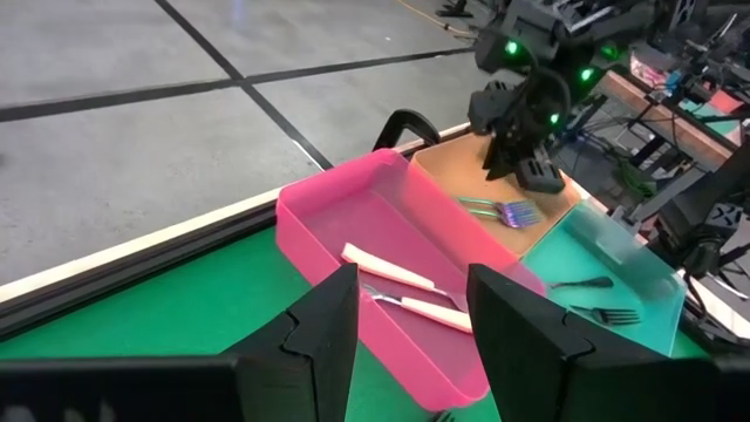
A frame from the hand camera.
Which way to the pink bin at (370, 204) from the tool tip, left or right?
1) right
2) left
2) left
Along the direction of approach, how far does the pink bin lie ahead of the tips?
1) 37cm
2) 58cm
1) 37cm
